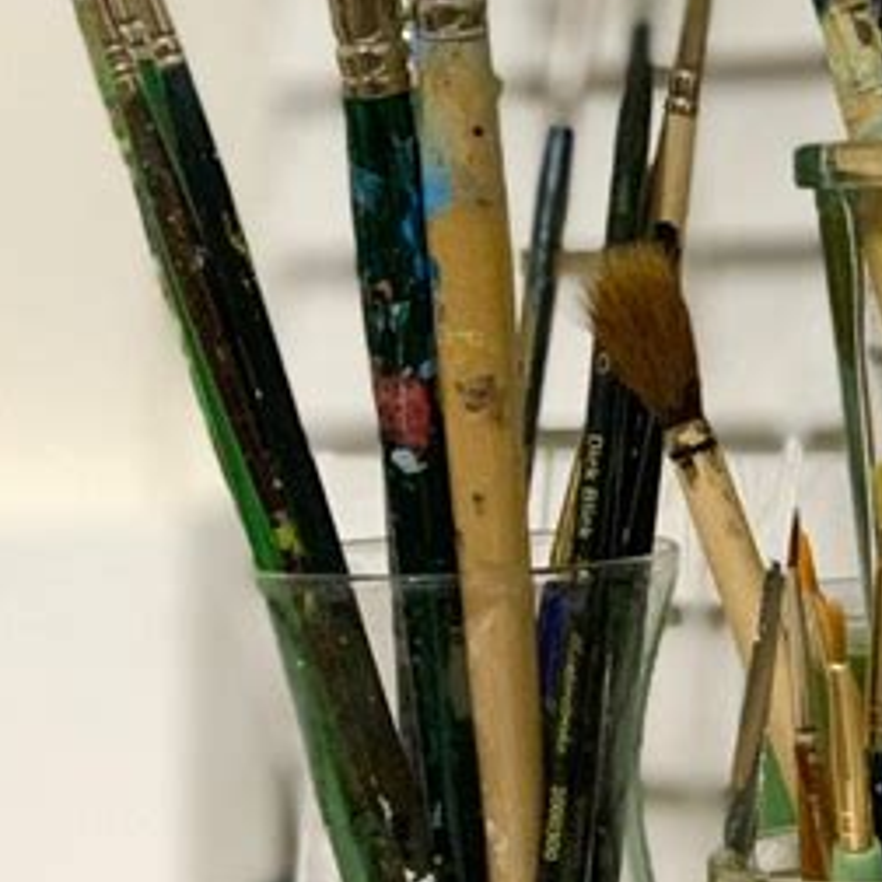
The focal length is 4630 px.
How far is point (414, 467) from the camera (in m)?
0.80
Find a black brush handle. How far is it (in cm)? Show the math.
Pixel: (544, 271)
Edge pixels: (530, 467), (558, 124)
Size in the image = √((558 - 530)² + (467 - 124)²) = 344 px
True size ≈ 6.9 cm
Distance = focal length · true size / size in the image = 4630 · 6.9 / 344 = 92.9 cm
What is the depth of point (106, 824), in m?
1.23
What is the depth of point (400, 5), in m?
0.80
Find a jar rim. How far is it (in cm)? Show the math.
Pixel: (544, 572)
Edge pixels: (257, 579), (677, 561)
Size in the image = √((677 - 257)² + (579 - 561)²) = 420 px
True size ≈ 7.6 cm
Distance = focal length · true size / size in the image = 4630 · 7.6 / 420 = 83.8 cm
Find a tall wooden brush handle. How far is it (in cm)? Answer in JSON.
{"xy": [488, 474], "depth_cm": 80.0}
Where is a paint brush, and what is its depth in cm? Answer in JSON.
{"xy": [246, 425], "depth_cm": 79.7}
